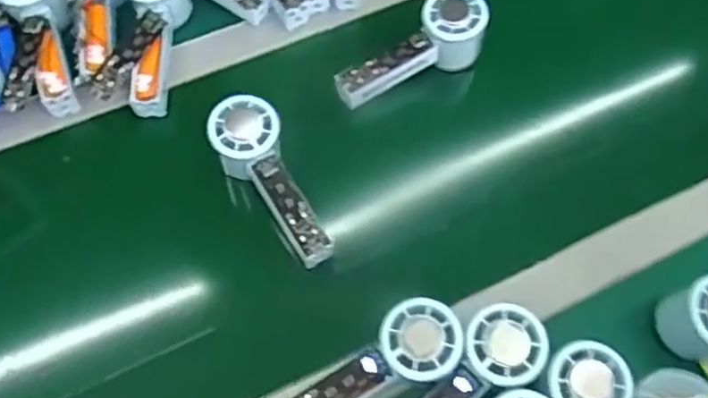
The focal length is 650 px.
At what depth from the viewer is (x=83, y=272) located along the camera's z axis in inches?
33.13

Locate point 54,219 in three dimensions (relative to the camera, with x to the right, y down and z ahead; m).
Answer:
(-0.339, 0.023, 0.739)

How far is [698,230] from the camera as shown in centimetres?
56.2

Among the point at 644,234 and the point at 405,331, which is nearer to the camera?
the point at 405,331

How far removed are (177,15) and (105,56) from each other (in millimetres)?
82

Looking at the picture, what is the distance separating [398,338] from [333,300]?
619 mm

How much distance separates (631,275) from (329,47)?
0.382 metres

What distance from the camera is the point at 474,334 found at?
0.464 meters

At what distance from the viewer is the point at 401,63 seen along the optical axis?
59.5 centimetres

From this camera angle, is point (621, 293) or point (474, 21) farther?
point (474, 21)

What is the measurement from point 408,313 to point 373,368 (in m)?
0.046

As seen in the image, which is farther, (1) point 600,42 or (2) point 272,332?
(1) point 600,42

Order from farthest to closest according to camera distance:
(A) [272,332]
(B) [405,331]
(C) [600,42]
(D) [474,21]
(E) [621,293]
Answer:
(C) [600,42], (A) [272,332], (D) [474,21], (E) [621,293], (B) [405,331]

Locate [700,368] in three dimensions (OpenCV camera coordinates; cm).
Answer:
(27.4, 13.4, 51.3)

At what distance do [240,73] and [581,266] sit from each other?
1.307ft

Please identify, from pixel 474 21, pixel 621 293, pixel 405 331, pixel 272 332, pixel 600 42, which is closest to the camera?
pixel 405 331

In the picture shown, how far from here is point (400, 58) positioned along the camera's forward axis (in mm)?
593

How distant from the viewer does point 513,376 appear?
0.455 meters

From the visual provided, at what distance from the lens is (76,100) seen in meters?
0.588

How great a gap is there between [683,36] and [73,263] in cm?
151.6

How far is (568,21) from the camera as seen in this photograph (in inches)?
69.01

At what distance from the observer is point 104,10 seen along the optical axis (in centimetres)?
60.9

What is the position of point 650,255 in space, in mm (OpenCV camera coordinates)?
(251, 48, 548)
